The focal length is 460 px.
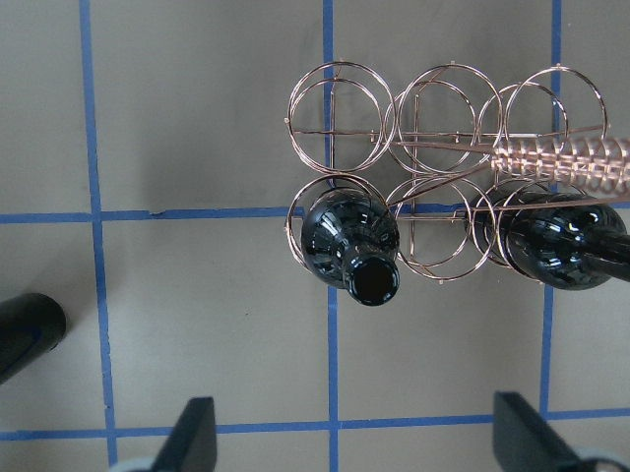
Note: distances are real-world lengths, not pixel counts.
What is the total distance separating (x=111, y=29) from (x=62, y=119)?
0.103 metres

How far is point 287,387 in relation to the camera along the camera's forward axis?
1.643 feet

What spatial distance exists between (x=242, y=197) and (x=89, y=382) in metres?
0.261

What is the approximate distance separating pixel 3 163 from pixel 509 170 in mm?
493

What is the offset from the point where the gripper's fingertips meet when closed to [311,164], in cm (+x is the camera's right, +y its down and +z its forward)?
(-1.7, -12.1, 24.5)

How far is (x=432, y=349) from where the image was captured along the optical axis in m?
0.501

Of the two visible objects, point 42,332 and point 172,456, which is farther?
point 42,332

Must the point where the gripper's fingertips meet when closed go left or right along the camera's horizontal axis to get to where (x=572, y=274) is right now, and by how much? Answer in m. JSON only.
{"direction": "right", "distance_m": 0.169}

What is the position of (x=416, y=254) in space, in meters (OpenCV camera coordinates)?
(0.107, 0.019, 0.489)

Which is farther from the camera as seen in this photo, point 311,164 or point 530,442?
point 311,164

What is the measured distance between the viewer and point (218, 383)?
49.8 cm

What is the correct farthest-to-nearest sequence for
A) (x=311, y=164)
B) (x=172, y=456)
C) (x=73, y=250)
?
(x=73, y=250) → (x=311, y=164) → (x=172, y=456)

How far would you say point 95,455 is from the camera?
50.2 cm

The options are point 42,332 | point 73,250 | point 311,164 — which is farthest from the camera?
point 73,250

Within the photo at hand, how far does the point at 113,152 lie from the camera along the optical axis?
1.533ft

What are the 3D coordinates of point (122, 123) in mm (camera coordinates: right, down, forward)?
(-197, -114, 464)

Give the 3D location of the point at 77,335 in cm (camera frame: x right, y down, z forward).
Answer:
(-25.6, 10.7, 48.7)

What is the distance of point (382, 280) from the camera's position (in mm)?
232

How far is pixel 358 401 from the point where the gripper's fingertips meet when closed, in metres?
0.369

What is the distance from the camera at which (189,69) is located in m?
0.460

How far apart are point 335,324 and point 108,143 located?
30.1 cm

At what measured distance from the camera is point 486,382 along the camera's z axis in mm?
507

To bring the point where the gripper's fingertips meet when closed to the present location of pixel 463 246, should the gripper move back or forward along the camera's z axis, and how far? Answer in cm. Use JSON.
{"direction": "forward", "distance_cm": 28.4}

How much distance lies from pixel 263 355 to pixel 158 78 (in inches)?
12.12

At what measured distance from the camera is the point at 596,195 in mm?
167

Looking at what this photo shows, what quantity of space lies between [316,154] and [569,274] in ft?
0.852

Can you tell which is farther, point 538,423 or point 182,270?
point 182,270
